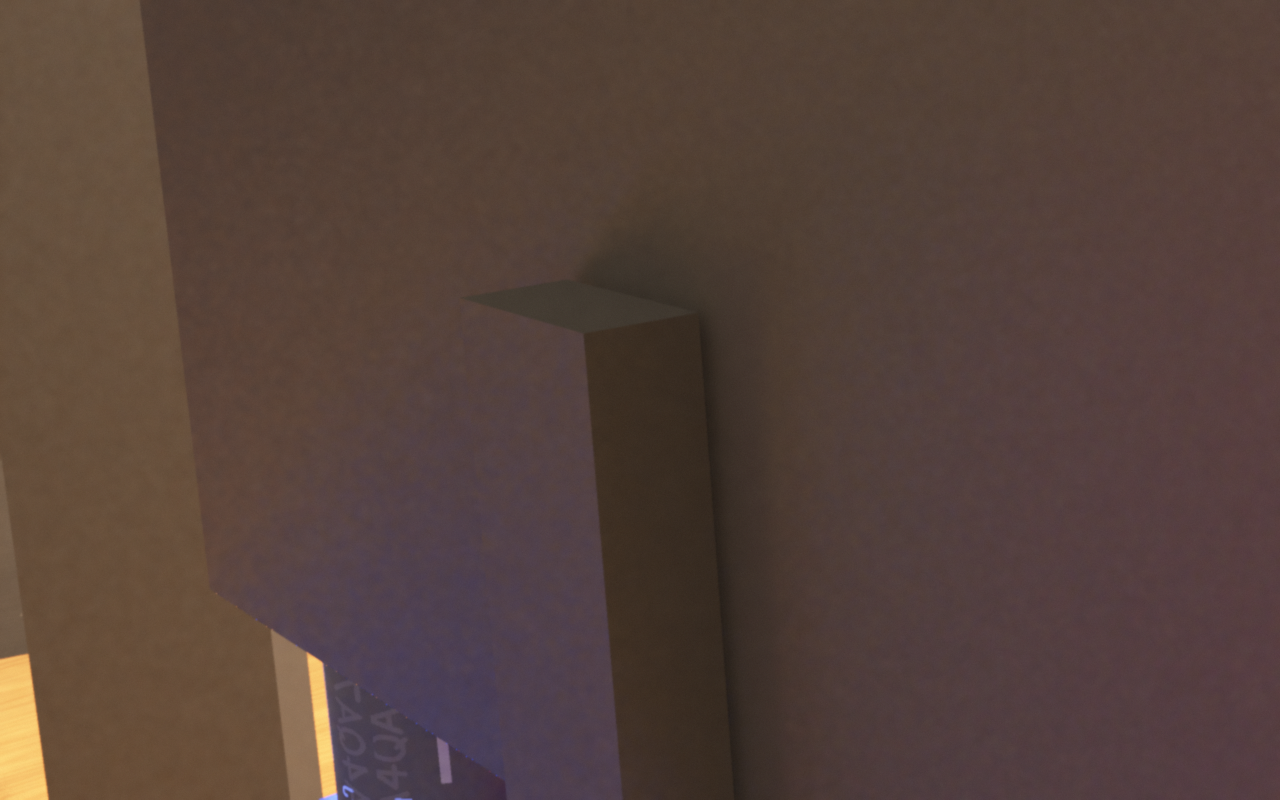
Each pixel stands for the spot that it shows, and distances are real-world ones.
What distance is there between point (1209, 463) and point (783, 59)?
121 mm

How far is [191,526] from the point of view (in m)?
2.07

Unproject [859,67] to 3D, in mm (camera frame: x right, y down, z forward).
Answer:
(37, -56, 430)

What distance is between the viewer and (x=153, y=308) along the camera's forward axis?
80.59 inches

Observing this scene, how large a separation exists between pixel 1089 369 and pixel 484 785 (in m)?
0.54

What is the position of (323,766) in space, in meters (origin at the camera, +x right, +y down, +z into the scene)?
(-0.349, 0.404, 2.817)

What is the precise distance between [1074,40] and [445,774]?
55.6 cm

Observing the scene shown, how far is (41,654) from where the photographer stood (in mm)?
2345

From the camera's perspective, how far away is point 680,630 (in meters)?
0.50

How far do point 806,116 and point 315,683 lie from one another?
2715 mm

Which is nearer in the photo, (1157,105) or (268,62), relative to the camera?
(1157,105)

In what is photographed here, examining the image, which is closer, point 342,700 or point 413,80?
point 413,80

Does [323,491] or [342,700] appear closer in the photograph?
[323,491]

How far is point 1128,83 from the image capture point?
37.0 cm

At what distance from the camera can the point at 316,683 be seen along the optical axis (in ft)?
10.17

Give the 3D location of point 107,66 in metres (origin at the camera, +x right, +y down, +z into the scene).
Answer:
(-0.422, -0.264, 2.025)

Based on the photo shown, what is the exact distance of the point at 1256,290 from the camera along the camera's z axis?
35.3cm

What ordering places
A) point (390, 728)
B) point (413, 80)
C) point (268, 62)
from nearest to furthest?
point (413, 80) → point (268, 62) → point (390, 728)

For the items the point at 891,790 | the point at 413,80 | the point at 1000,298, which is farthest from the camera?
the point at 413,80

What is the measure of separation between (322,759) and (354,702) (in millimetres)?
1988

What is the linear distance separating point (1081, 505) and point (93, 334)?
71.60 inches

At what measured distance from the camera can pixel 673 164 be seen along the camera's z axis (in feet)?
1.61

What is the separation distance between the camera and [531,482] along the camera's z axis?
0.51 meters
